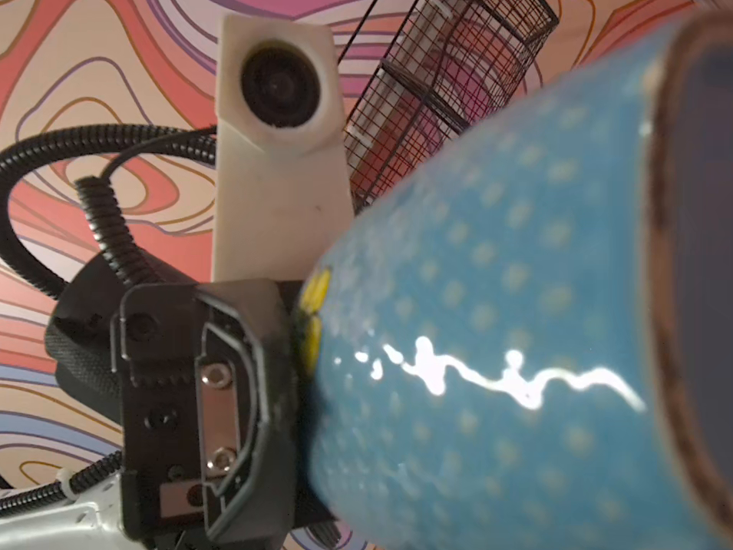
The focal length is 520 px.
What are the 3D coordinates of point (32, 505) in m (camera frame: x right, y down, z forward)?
(-0.190, 0.129, 0.338)

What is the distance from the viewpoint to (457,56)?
58.4 centimetres

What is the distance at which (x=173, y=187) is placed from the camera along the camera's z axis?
669 mm

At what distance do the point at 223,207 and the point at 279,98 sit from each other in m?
0.04

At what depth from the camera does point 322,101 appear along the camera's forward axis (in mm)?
172

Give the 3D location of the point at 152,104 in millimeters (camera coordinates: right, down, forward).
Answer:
(-222, -168, 658)

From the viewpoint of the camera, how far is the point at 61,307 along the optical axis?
0.751 feet

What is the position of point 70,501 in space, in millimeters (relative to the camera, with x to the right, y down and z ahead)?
(-163, 123, 323)

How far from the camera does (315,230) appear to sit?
18.2cm

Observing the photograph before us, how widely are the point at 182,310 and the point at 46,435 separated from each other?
68.9cm

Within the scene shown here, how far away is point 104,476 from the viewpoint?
0.33m

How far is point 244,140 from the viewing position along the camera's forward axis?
174mm

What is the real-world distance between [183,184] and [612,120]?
66.6 cm

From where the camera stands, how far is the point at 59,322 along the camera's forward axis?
0.748 feet

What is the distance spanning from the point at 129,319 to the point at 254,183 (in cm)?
5.2

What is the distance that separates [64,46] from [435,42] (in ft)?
1.27

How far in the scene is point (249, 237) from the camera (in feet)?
0.59
